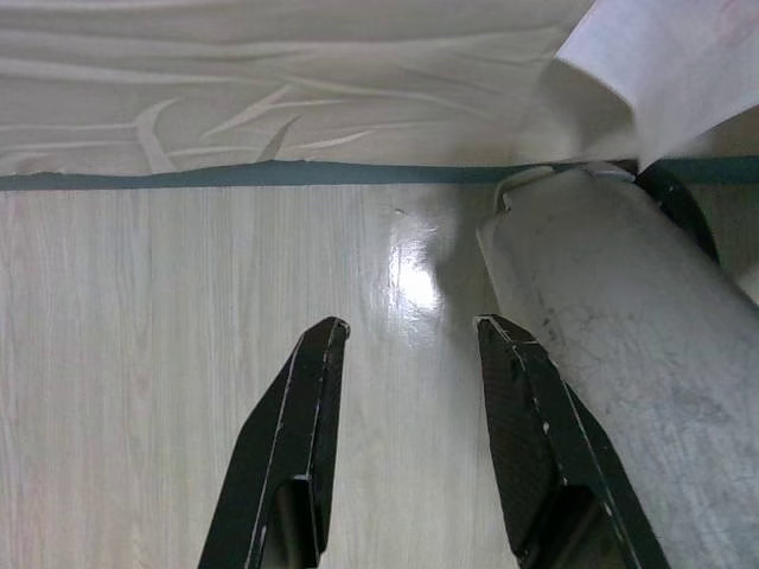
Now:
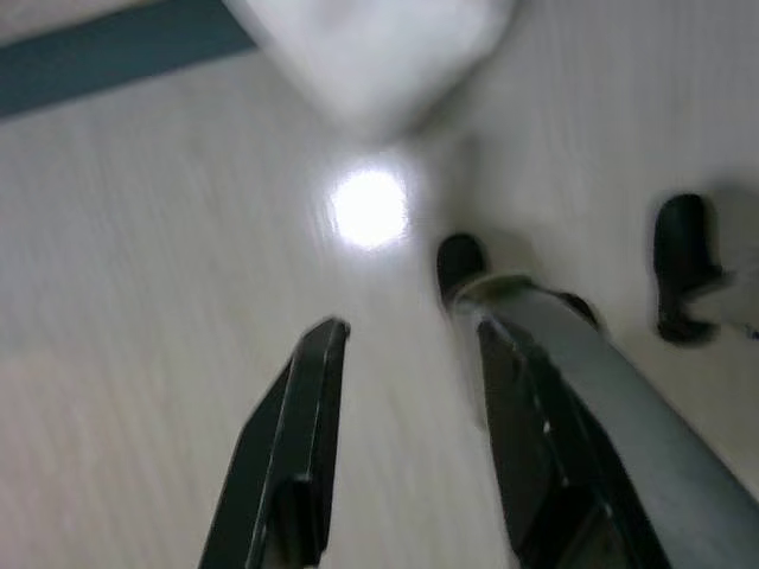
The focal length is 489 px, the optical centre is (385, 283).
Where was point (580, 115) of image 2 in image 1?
out of view
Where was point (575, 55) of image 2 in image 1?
out of view
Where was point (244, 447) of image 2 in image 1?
on the gripper
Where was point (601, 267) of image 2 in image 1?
out of view
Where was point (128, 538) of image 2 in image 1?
out of view
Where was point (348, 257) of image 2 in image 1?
hidden
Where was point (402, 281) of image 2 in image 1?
hidden
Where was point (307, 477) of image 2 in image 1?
on the gripper
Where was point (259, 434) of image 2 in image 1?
on the gripper
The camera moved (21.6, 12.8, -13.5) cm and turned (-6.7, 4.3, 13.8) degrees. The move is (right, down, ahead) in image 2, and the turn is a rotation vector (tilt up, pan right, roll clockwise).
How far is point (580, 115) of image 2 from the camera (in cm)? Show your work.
Same point in image 1: out of view, so can't triangulate
Depth by eye ≈ 63.3 cm
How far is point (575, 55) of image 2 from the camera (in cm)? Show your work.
Same point in image 1: out of view, so can't triangulate
Depth by eye ≈ 61.2 cm
